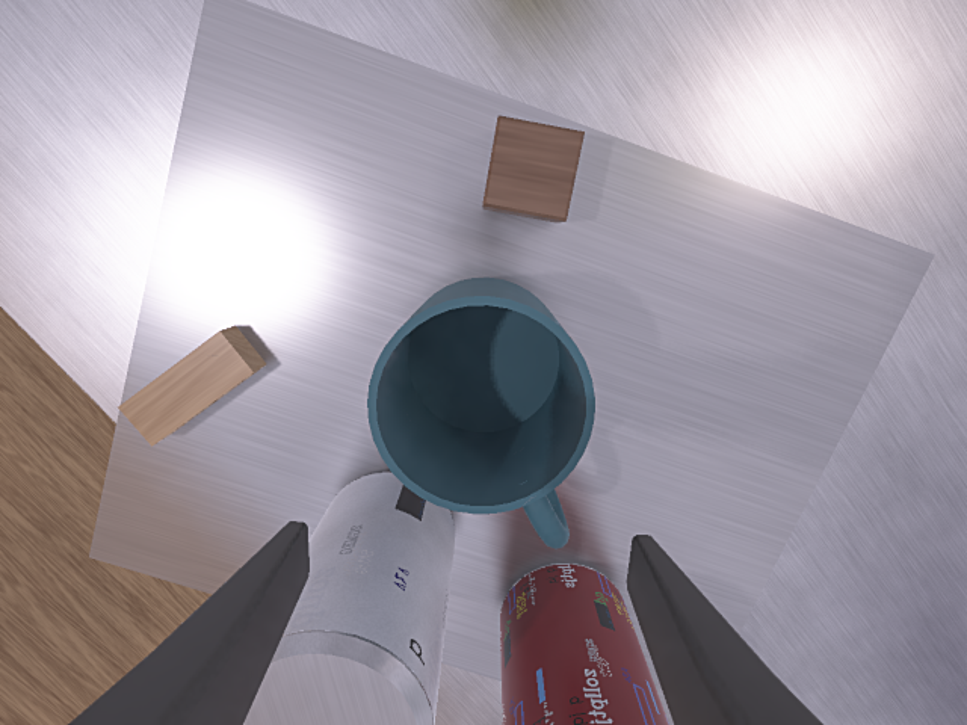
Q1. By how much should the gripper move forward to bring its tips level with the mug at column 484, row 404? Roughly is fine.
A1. I'd say 14 centimeters.

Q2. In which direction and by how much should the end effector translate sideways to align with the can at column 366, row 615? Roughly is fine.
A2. 3 centimeters left, more or less.

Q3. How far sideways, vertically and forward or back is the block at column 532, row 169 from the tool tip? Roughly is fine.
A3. Travel 2 centimeters right, 9 centimeters up and 12 centimeters forward.

